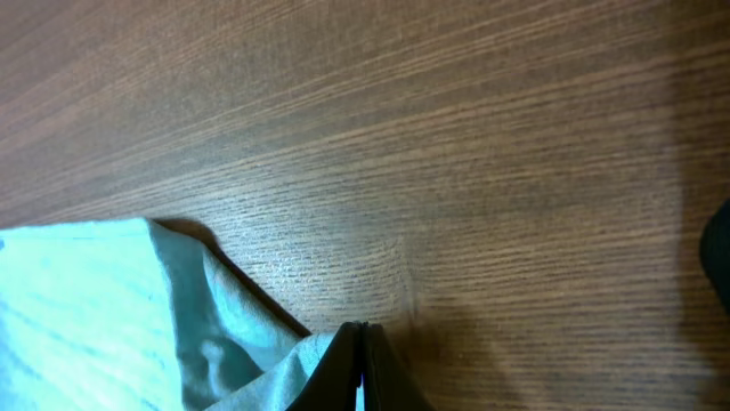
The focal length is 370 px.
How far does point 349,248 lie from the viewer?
0.472 ft

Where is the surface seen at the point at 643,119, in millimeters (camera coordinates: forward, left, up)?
(108, -83, 25)

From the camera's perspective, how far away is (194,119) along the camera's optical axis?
18.3 cm

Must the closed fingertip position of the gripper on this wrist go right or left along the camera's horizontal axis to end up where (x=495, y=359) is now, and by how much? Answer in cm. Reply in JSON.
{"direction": "right", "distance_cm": 4.4}

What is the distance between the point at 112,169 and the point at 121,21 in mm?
87

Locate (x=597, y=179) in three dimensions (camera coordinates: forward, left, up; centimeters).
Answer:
(11.2, -7.2, 0.7)

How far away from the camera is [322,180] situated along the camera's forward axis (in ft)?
0.495

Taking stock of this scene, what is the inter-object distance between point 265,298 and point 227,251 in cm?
2.9

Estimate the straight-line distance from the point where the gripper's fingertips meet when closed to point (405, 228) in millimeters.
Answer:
51

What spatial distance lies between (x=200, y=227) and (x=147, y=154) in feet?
0.183

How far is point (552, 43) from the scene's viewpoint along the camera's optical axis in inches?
4.69

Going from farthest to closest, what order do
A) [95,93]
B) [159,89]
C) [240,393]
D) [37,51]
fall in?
[37,51] > [95,93] > [159,89] > [240,393]

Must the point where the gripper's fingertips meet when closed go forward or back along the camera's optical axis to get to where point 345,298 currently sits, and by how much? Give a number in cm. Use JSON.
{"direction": "forward", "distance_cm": 4.9}

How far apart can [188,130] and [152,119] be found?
29 mm

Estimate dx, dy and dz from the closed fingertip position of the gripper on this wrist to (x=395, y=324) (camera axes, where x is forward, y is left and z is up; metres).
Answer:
(0.040, -0.012, -0.009)

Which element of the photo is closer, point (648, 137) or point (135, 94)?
point (648, 137)

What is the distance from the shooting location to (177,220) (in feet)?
0.601

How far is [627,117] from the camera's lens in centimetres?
10.9

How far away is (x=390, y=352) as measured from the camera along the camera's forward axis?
7.4 cm

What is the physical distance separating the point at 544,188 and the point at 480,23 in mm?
62

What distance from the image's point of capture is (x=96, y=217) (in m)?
0.211

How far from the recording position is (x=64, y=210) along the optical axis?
0.224m

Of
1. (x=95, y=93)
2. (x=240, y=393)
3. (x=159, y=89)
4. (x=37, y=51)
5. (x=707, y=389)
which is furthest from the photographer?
(x=37, y=51)

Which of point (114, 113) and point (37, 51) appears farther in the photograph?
point (37, 51)

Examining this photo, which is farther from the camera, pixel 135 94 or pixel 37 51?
pixel 37 51

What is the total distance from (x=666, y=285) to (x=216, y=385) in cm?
16.5

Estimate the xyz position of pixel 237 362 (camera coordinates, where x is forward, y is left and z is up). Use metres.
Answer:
(0.156, 0.052, -0.067)
